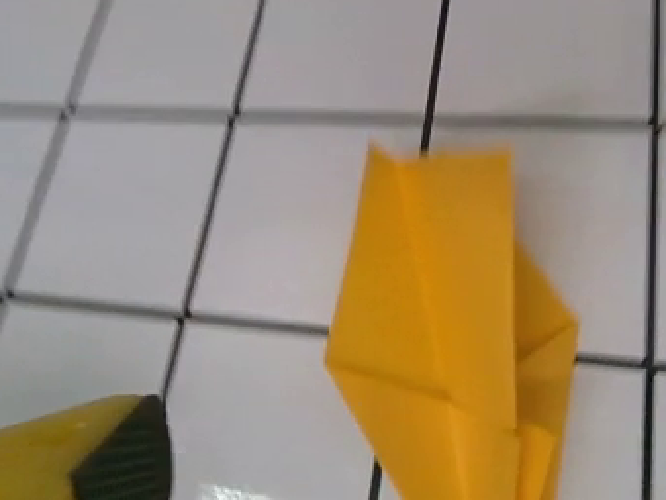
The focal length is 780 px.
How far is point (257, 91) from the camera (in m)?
0.385
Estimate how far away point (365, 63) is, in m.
0.377
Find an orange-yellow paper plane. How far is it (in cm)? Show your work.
Location: (451, 346)
Endpoints: (325, 359), (568, 392)
Size in pixels = sqrt((568 - 325)^2 + (392 - 359)^2) = 245 px
True size ≈ 9.2 cm
Depth = focal length * true size / size in pixels = 780 * 9.2 / 245 = 29.3 cm
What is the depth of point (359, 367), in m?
0.290
